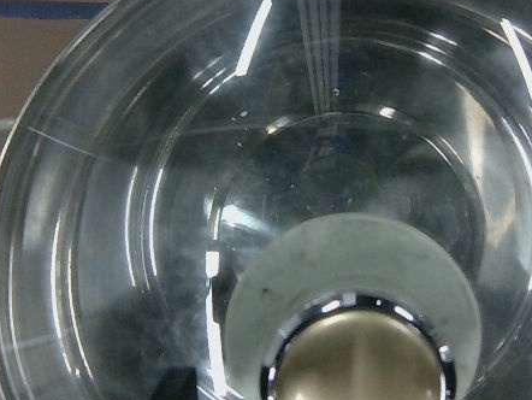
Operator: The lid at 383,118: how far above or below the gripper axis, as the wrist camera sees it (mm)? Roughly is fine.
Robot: In the eye-in-hand camera, the up/down gap between the gripper's aim and the lid at 383,118 is 72 mm up.
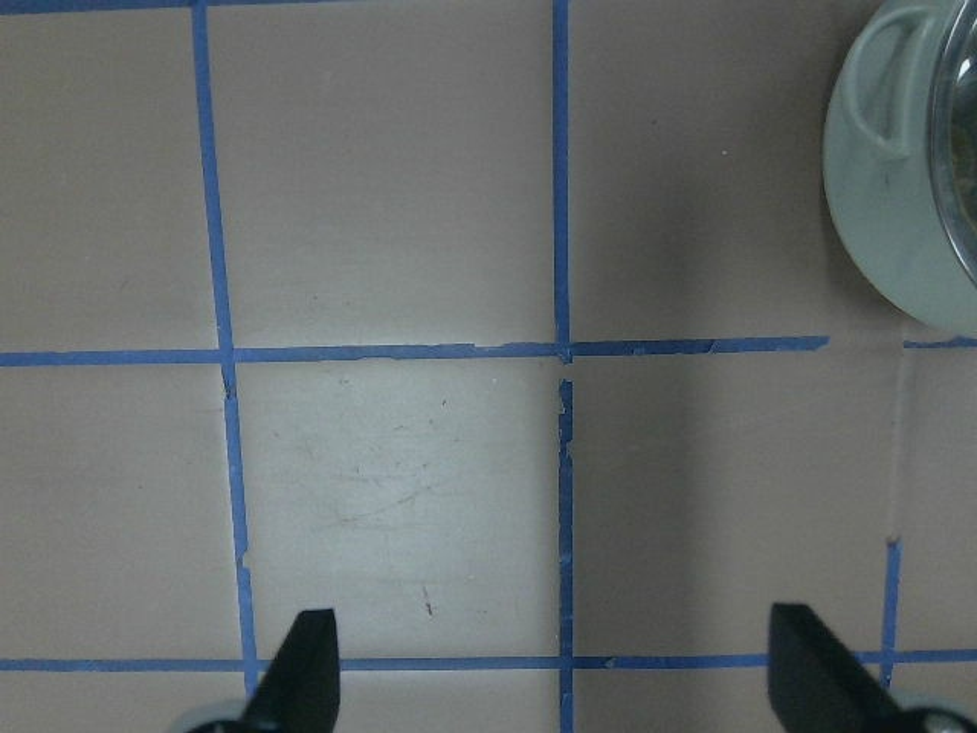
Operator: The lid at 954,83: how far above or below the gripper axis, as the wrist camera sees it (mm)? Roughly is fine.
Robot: In the eye-in-hand camera, the up/down gap between the gripper's aim and the lid at 954,83 is 175 mm up.
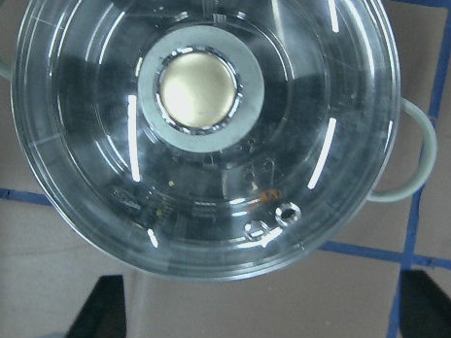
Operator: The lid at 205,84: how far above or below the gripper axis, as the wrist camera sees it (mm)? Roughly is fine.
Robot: In the eye-in-hand camera, the up/down gap between the gripper's aim and the lid at 205,84 is 67 mm up.
